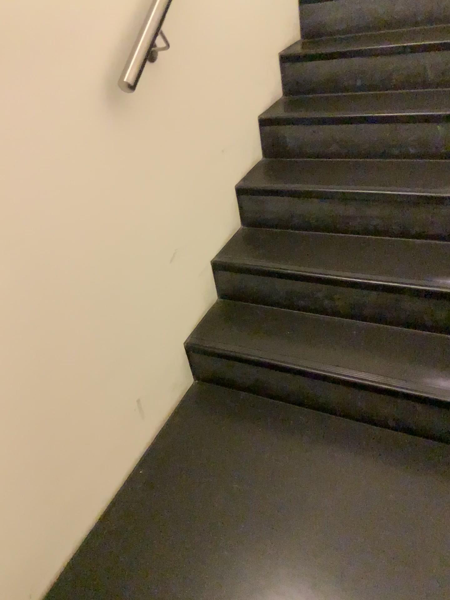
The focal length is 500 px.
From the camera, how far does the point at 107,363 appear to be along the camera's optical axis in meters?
1.36

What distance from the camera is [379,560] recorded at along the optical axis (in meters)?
1.19

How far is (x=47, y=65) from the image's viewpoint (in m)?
1.04

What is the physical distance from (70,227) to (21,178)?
174 mm

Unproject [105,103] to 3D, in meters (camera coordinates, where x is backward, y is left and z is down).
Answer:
(-1.21, 0.29, -0.46)

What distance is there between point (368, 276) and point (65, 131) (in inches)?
38.3

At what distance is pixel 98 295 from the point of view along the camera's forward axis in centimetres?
129

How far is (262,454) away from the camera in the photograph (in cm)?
149

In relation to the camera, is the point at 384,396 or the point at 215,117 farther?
the point at 215,117

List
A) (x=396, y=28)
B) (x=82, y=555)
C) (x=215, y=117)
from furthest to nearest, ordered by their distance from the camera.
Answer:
(x=396, y=28)
(x=215, y=117)
(x=82, y=555)

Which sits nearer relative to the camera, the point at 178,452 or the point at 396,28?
the point at 178,452

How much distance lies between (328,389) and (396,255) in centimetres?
50

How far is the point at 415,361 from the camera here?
4.73 feet

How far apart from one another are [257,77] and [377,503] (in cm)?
155

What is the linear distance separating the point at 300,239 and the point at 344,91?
0.66 meters

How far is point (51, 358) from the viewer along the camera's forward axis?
46.1 inches

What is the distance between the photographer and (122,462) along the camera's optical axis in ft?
4.82

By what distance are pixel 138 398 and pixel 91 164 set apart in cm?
71

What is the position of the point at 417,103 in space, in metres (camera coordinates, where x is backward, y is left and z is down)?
(-1.78, -0.69, -0.68)

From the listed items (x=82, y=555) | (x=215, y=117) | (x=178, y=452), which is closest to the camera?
(x=82, y=555)

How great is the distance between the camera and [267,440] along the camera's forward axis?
153cm

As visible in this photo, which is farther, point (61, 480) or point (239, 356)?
point (239, 356)

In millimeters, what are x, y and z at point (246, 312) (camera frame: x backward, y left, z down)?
(-1780, -80, 65)
